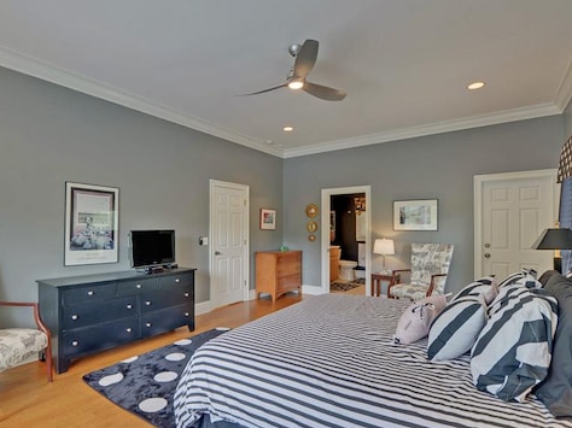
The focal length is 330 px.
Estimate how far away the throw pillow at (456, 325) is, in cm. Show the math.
Opposite edges: (472, 296), (437, 361)
Actual size ≈ 35.7 cm
Size in pixels = √((472 - 437)² + (361 - 296)²) = 74 px
Depth = focal length · actual size / size in pixels = 330 · 35.7 / 74 = 159.2 cm
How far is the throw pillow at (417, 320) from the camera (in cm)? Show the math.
Opposite edges: (423, 301), (406, 344)
Actual size ≈ 25.8 cm
Size in pixels = √((423 - 406)² + (344 - 301)²) = 46 px
Depth = focal length · actual size / size in pixels = 330 · 25.8 / 46 = 185.1 cm
